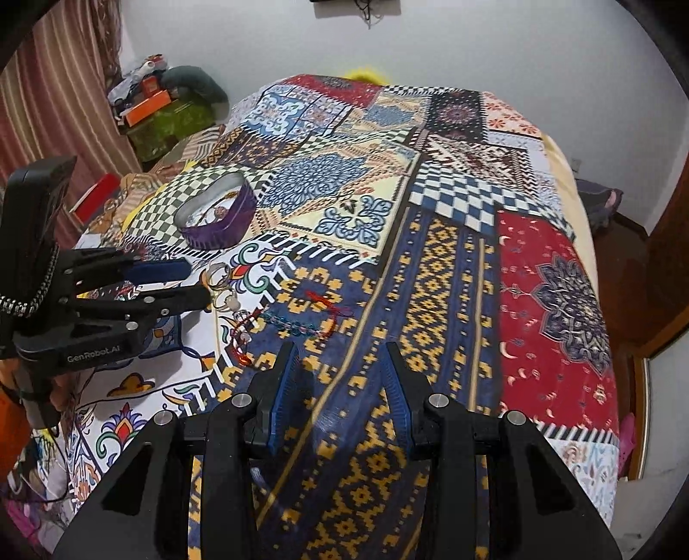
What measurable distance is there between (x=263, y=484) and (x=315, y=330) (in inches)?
3.45

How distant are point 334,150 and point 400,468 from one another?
36.3 cm

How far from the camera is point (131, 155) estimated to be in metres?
1.220

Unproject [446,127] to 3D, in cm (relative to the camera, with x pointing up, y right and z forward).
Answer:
(34.4, 24.3, 47.1)

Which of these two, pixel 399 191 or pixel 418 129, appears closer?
pixel 399 191

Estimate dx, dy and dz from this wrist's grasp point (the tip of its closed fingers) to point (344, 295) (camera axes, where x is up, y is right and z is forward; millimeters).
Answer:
(30, 4, 40)

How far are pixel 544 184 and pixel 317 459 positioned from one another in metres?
0.488

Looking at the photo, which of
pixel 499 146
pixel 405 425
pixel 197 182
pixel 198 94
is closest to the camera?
pixel 405 425

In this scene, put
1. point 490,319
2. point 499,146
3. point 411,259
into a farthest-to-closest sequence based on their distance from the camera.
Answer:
1. point 499,146
2. point 411,259
3. point 490,319

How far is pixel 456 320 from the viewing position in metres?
0.155

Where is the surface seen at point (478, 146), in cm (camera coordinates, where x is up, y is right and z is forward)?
(27.0, 28.0, 41.4)

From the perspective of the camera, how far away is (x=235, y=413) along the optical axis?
71mm

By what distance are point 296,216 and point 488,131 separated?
48.2 cm

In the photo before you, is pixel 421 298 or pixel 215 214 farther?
pixel 215 214

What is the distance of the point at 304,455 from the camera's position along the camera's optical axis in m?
0.094

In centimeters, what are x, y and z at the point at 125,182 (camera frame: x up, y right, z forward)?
(41.7, -85.4, 76.7)

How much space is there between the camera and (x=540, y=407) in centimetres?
10.6

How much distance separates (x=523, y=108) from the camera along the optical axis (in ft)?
2.755

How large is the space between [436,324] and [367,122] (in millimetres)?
514

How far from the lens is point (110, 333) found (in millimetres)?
97

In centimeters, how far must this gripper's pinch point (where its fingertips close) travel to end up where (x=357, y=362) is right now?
1.0

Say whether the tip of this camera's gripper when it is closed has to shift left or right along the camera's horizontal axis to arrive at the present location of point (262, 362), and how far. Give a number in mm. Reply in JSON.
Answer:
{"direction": "left", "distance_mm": 41}

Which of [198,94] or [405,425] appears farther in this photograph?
[198,94]

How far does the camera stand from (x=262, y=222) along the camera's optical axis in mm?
269

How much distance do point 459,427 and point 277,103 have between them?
2.090 feet

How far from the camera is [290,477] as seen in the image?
0.087 meters

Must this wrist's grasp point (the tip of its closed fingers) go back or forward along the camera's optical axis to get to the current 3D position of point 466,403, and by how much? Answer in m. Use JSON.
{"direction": "back", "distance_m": 0.018}
